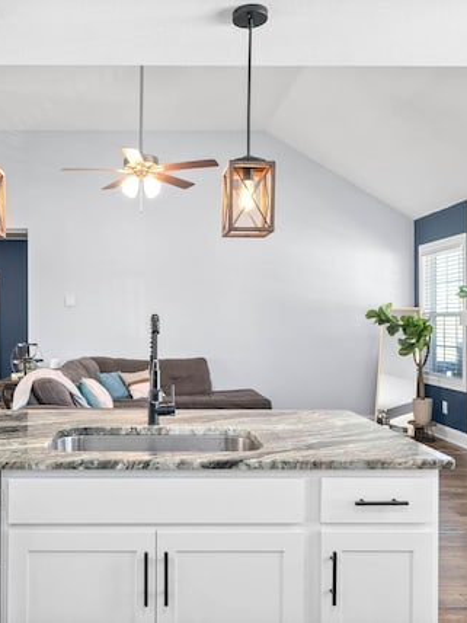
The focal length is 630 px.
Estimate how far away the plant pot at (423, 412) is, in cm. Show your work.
Edge pixels: (424, 397), (424, 428)
Actual size ≈ 30.3 cm
Apparent size = 428 − 397 = 31 px
Distance = focal length × actual size / apparent size = 630 × 30.3 / 31 = 615.8 cm
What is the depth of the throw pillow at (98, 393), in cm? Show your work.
Edge pixels: (85, 377), (105, 408)
Actual size ≈ 28.0 cm
Apparent size = √((105 − 85)² + (408 − 377)²) = 37 px
Distance = focal length × actual size / apparent size = 630 × 28.0 / 37 = 476.8 cm
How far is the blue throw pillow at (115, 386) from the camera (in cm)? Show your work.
Edge pixels: (97, 375), (130, 397)
Actual size ≈ 37.9 cm
Apparent size = √((130 − 97)² + (397 − 375)²) = 40 px
Distance = focal length × actual size / apparent size = 630 × 37.9 / 40 = 596.9 cm
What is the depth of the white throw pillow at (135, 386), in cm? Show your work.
Edge pixels: (121, 376), (150, 376)
Actual size ≈ 28.3 cm
Apparent size = 150 − 121 = 29 px
Distance = focal length × actual size / apparent size = 630 × 28.3 / 29 = 614.8 cm
